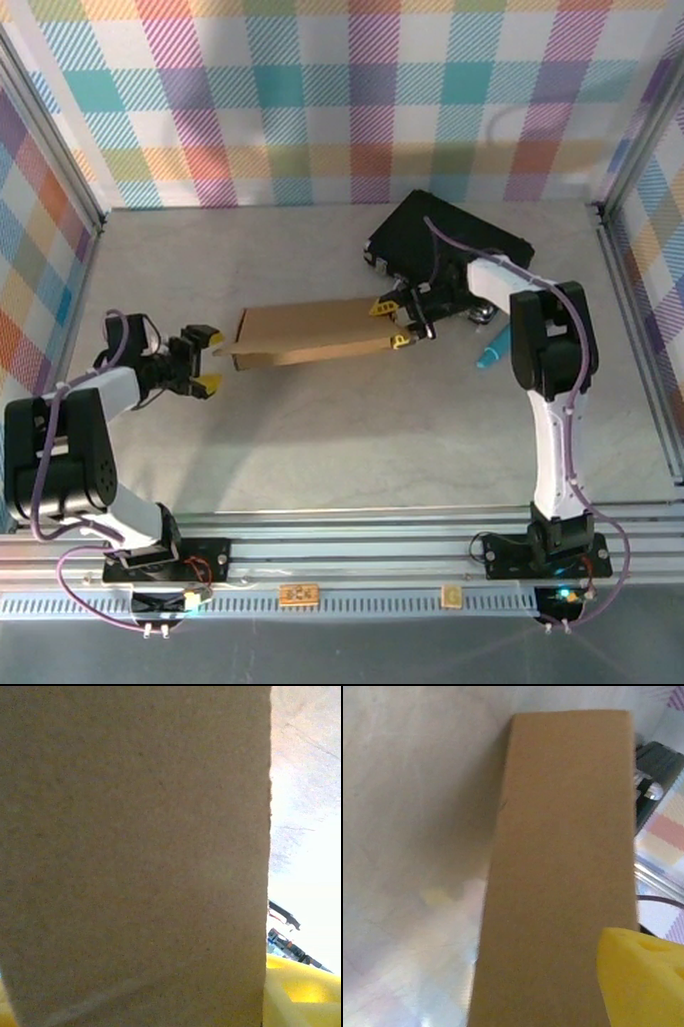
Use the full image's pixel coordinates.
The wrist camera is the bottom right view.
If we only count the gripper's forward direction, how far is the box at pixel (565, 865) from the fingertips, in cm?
The axial distance from the jaws to the box at pixel (565, 865) is 4.1 cm.
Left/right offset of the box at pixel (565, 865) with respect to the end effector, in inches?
The lateral offset of the box at pixel (565, 865) from the gripper fingertips is 1.5 in to the right.
